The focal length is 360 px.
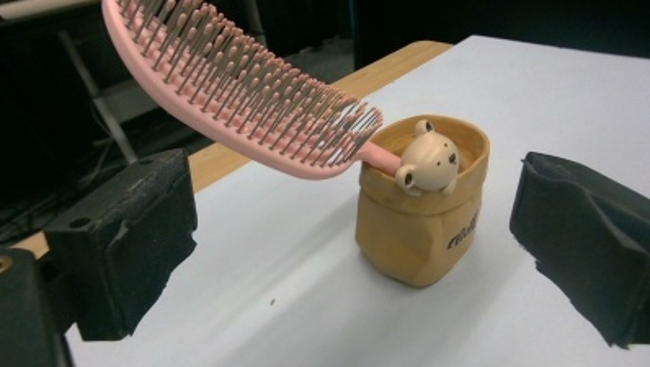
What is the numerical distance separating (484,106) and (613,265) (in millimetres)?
353

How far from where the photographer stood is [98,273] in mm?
63

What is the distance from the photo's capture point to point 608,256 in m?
0.066

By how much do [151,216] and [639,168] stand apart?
35.3cm

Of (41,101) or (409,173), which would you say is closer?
(409,173)

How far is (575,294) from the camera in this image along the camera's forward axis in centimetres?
7.5

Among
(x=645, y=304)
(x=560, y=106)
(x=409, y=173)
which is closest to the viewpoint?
(x=645, y=304)

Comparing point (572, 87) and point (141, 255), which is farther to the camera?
point (572, 87)

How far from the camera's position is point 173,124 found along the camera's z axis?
1887 millimetres

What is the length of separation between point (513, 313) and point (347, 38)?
97.41 inches

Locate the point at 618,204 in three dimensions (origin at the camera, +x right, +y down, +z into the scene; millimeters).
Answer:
(55, 4, 66)

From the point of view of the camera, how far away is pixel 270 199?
1.011ft

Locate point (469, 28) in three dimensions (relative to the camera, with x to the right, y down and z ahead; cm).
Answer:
(45.5, -48.9, 110.3)

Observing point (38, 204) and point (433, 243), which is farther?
point (38, 204)

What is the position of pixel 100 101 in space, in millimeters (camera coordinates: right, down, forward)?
(-843, -307, 1329)

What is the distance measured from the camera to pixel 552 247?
8.0 centimetres

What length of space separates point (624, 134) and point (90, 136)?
199.5 centimetres

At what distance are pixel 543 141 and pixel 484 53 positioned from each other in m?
0.227

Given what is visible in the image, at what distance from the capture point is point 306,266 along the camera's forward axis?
0.246 m

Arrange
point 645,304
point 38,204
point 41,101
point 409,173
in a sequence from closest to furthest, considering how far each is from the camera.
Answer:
1. point 645,304
2. point 409,173
3. point 41,101
4. point 38,204

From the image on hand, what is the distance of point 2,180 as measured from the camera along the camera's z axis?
4.466 ft

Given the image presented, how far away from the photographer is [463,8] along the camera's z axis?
109.6 cm

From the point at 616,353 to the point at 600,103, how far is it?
0.281m
